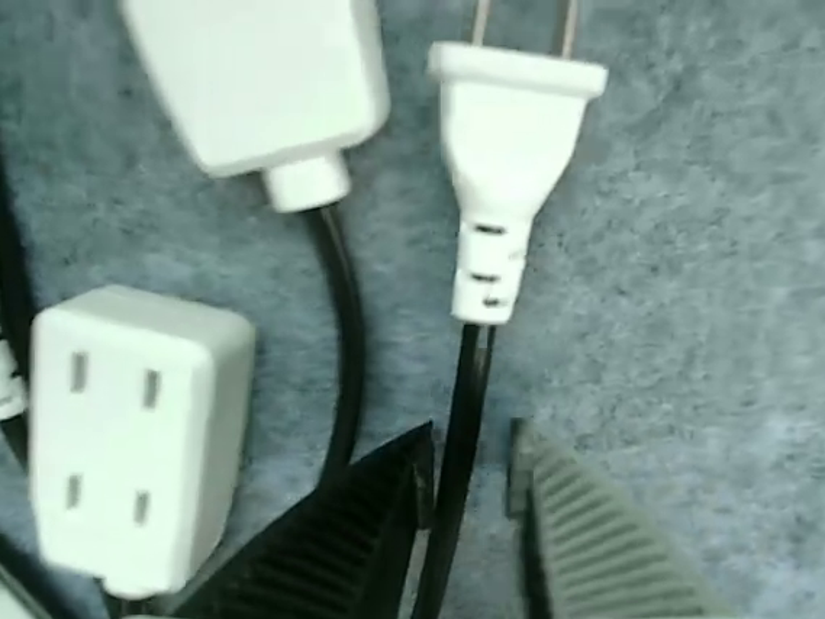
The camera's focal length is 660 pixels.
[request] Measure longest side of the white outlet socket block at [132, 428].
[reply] Roughly 5.3 centimeters.
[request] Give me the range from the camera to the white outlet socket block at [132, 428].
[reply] I'd say 10.4 centimeters.
